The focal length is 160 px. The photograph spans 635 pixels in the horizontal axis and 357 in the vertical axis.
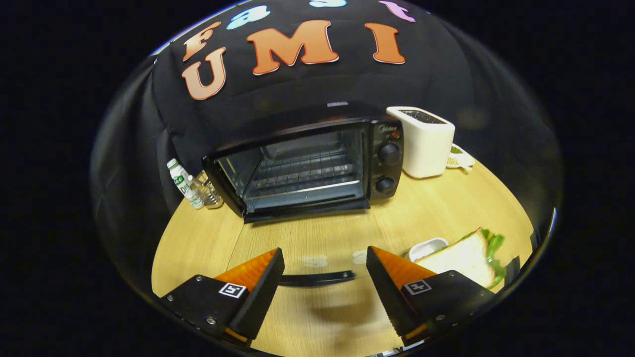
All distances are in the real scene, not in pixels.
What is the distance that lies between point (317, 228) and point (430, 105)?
2.626ft

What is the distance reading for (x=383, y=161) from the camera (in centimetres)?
23.2

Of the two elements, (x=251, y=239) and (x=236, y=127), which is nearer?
(x=251, y=239)

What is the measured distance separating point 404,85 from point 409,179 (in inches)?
20.36

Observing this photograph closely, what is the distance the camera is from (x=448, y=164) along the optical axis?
1.227 ft

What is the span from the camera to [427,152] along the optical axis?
0.300m

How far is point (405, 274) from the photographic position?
0.083 m

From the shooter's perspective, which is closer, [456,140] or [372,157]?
[372,157]

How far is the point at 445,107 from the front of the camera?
55.6 cm

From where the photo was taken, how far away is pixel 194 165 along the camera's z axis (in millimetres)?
745

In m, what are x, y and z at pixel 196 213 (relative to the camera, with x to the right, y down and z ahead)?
(-0.384, 0.099, 0.379)

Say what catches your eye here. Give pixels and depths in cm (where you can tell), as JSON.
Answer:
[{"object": "white pop-up toaster", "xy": [425, 142], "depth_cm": 28.2}, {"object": "small white bottle", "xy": [182, 182], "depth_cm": 32.9}, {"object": "black toaster oven", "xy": [317, 158]}, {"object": "sandwich", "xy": [466, 260]}, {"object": "white dish", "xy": [427, 247], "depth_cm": 18.4}, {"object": "clear bottle", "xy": [207, 193]}]

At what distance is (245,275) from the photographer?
0.089 meters

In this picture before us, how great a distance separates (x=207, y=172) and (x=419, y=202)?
420 mm

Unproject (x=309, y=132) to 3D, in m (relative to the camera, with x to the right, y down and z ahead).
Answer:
(-0.017, -0.081, 0.207)

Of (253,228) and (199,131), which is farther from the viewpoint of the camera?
(199,131)

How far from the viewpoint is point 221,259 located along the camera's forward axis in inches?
9.75

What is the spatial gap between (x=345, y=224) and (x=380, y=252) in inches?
6.72
